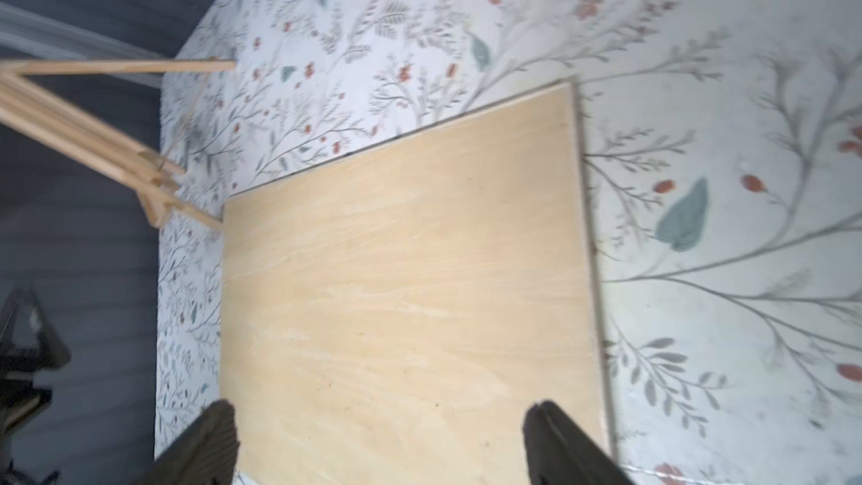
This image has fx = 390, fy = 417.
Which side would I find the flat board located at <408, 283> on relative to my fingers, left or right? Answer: right
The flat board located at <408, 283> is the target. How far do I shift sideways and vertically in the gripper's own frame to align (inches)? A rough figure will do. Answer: right: 1 inch and down: 4 inches
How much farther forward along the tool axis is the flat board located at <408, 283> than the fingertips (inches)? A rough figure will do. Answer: 7 inches
